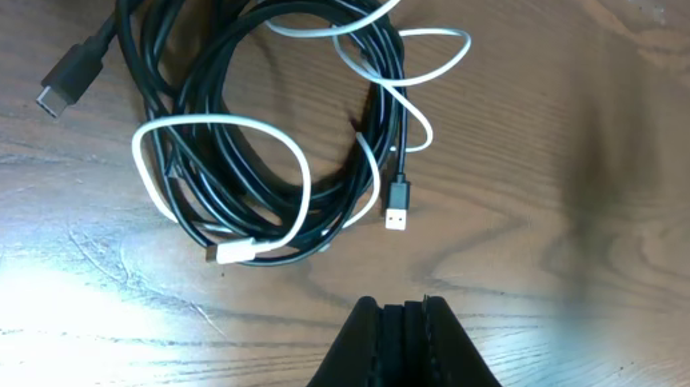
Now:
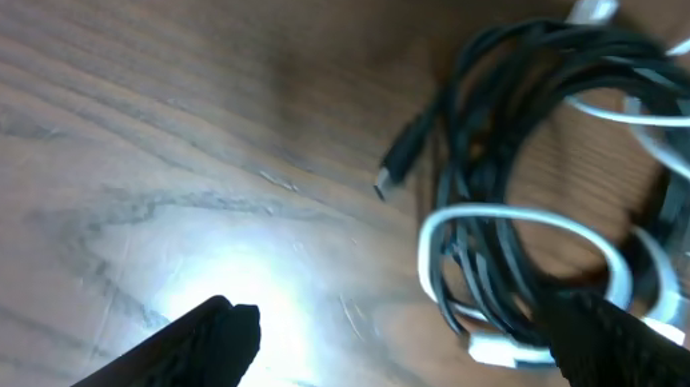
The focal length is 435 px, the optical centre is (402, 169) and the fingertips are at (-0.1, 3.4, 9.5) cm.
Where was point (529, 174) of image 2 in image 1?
[251, 97]
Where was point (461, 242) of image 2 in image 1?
[182, 160]
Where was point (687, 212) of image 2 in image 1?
[394, 115]
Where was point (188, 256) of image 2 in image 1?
out of view
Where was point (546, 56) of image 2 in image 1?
out of view
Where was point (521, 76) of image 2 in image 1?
[215, 4]
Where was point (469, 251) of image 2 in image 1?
[192, 167]
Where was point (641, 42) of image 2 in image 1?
out of view
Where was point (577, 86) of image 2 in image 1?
[266, 11]
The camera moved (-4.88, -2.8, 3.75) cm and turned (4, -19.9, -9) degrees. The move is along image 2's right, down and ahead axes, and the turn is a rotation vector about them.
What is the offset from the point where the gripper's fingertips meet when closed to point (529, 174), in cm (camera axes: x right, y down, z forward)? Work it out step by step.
Match in image 1: (251, 97)
Lens distortion: small
Without the rotation = (251, 97) rotated by (-4, 19.9, 9) degrees = (418, 121)
Parallax in x = 418 − 529 = -111 px
Pixels from centre = 418 − 402 = 16 px
Depth = (focal length × move right − pixels from centre × move ahead) / parallax = (435 × (-4.88) − 16 × 3.75) / (-111) = (-2122.8 − 60) / (-111) = -2182.8 / (-111) = 19.7 cm
Right of the camera = (x − centre x) × depth / focal length = (529 − 402) × 19.7 / 435 = 5.8 cm
Down from the camera = (y − centre y) × depth / focal length = (174 − 169) × 19.7 / 435 = 0.2 cm
Offset = (right, down, depth) − fingertips = (5.8, 0.2, 19.7) − (-0.1, 3.4, 9.5) = (5.9, -3.2, 10.2) cm
Between the fingers? no
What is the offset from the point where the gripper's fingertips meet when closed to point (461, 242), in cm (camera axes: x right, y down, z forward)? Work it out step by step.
Match in image 1: (182, 160)
Lens distortion: small
Without the rotation = (182, 160) rotated by (-4, 19.9, 9) degrees = (350, 170)
Parallax in x = 350 − 461 = -111 px
Pixels from centre = 350 − 402 = -52 px
Depth = (focal length × move right − pixels from centre × move ahead) / parallax = (435 × (-4.88) − (-52) × 3.75) / (-111) = (-2122.8 − (-195)) / (-111) = -1927.8 / (-111) = 17.4 cm
Right of the camera = (x − centre x) × depth / focal length = (461 − 402) × 17.4 / 435 = 2.4 cm
Down from the camera = (y − centre y) × depth / focal length = (242 − 169) × 17.4 / 435 = 2.9 cm
Offset = (right, down, depth) − fingertips = (2.4, 2.9, 17.4) − (-0.1, 3.4, 9.5) = (2.5, -0.5, 7.9) cm
Between the fingers? no
